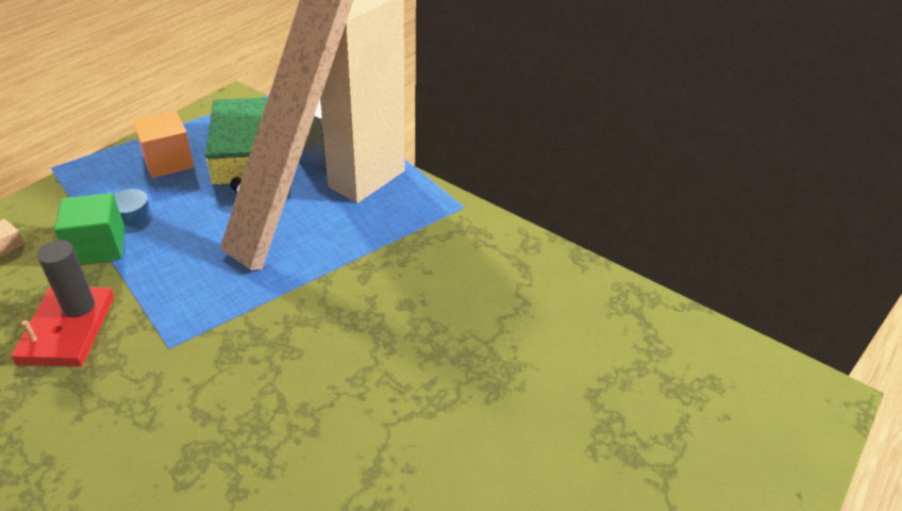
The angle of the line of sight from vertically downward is 47 deg.
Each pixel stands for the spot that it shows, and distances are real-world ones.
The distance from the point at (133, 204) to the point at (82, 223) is 2.7 inches.
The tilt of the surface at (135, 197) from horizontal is 0 deg.
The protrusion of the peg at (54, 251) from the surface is 2.4 inches.
